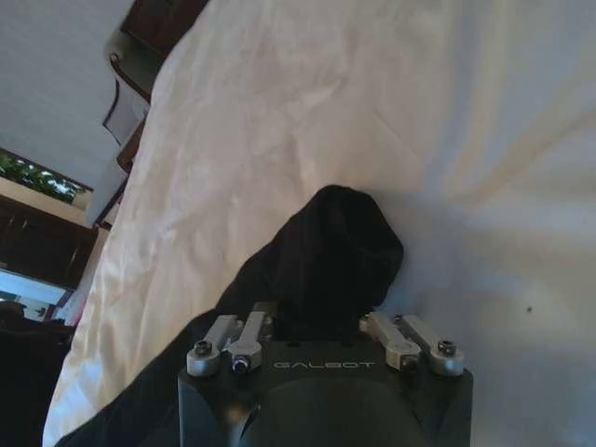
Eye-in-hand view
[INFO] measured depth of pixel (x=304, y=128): 379 mm
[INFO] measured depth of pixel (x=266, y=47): 560 mm
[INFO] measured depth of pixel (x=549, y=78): 187 mm
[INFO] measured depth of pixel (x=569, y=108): 174 mm
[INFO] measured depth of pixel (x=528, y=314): 162 mm
